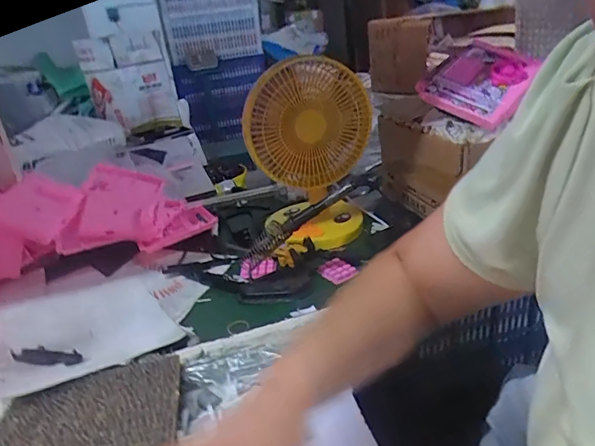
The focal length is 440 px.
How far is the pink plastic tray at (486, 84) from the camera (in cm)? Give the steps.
Edges: (428, 71), (516, 109)
Real span ≈ 15.3 cm
Span in the image = √((516 - 428)² + (109 - 71)²) = 96 px
Distance from the camera = focal length · real span / span in the image = 440 · 15.3 / 96 = 70.1 cm
